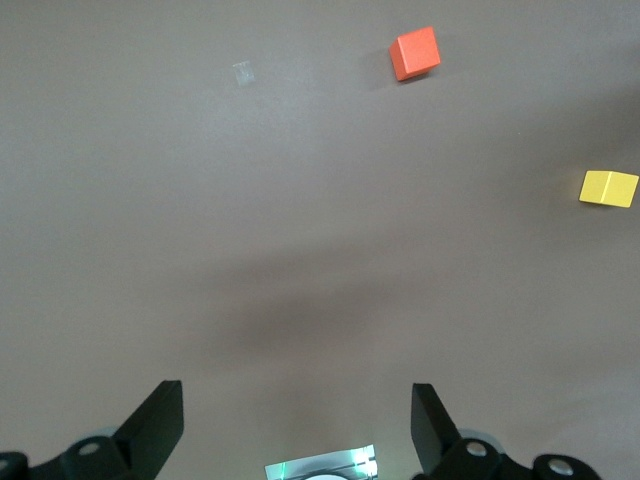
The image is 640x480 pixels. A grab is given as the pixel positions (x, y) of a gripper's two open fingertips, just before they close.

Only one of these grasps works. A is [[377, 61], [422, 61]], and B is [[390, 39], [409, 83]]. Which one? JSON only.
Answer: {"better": "B", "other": "finger_hits_object"}

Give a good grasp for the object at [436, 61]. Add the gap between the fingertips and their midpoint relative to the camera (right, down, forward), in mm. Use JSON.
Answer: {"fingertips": [[403, 29], [412, 87]], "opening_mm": 79, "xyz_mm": [121, -264, 549]}

